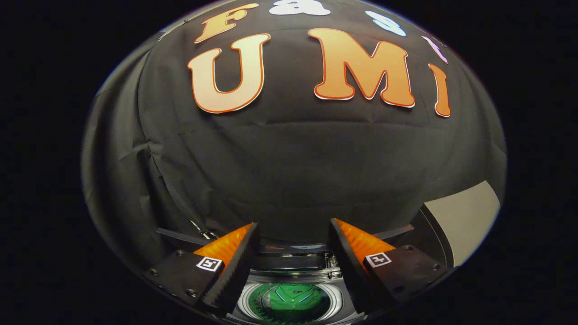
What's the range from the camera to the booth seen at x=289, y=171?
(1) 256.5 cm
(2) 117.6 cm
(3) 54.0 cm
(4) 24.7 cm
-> 3
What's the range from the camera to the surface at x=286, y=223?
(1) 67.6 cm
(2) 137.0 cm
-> 1
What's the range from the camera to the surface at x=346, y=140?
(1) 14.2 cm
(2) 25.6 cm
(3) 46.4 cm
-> 3
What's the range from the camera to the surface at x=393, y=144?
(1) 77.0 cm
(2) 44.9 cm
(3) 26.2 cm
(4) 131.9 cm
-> 2
